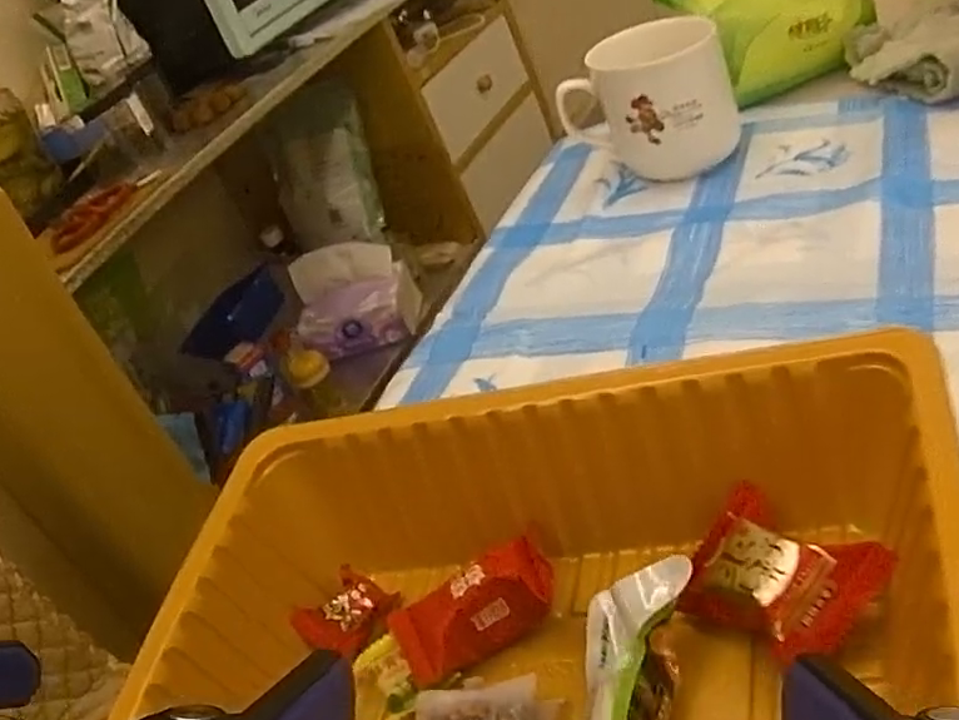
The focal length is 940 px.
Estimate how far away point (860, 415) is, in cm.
30.7
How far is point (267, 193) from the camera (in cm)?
132.3
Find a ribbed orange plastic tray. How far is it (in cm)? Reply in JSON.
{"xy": [616, 467], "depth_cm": 34.3}
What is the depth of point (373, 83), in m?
1.145
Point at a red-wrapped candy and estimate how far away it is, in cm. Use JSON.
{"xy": [491, 604], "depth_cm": 33.0}
